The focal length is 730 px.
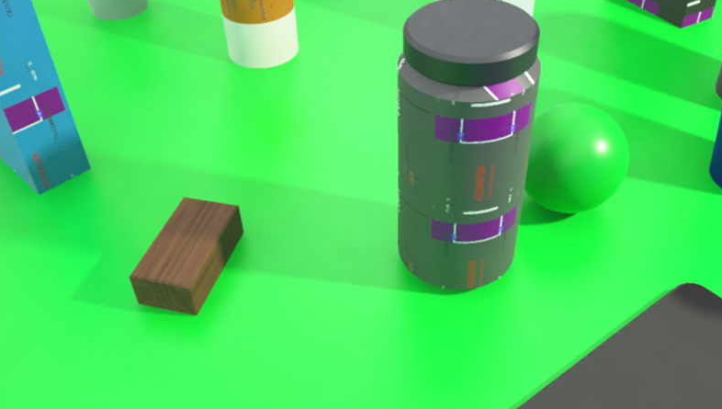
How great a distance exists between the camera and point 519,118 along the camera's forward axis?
1.115 feet

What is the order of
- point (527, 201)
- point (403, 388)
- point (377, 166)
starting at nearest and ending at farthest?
point (403, 388) < point (527, 201) < point (377, 166)

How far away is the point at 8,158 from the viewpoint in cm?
50.4

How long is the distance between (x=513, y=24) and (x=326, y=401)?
20.2 centimetres

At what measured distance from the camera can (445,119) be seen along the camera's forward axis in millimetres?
334

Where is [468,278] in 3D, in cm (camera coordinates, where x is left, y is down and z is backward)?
(-5.9, 4.0, -40.0)

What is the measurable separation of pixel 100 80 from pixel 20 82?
15.9 centimetres

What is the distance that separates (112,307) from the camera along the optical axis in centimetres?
41.3

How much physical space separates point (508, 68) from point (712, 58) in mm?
353

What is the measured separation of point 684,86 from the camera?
1.843 feet

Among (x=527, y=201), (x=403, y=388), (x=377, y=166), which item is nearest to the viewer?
(x=403, y=388)

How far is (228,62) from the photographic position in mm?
616

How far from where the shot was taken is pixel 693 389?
0.35 m

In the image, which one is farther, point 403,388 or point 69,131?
point 69,131

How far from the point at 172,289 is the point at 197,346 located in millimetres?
34

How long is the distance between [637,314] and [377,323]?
0.461 ft

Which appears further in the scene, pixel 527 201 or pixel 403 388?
pixel 527 201

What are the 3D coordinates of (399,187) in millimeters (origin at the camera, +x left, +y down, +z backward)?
(-21, -9, -395)

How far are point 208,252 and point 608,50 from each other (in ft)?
1.26

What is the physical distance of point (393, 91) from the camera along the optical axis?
57.2 cm

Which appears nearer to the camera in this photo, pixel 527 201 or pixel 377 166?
pixel 527 201

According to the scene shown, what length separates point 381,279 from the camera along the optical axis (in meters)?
0.42

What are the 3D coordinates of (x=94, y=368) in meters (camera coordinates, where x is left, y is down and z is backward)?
(0.140, 0.086, -0.382)
